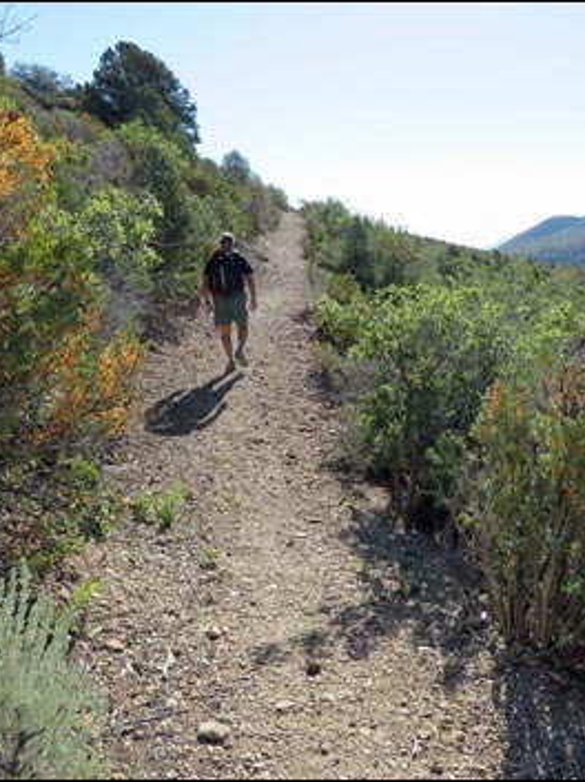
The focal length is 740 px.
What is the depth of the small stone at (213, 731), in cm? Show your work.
Endpoints: (196, 732), (230, 732)
Real size ≈ 14.2 cm
Size in the image = 230 - 196 = 34 px
Depth = focal length × real size / size in the image = 740 × 14.2 / 34 = 309.1 cm
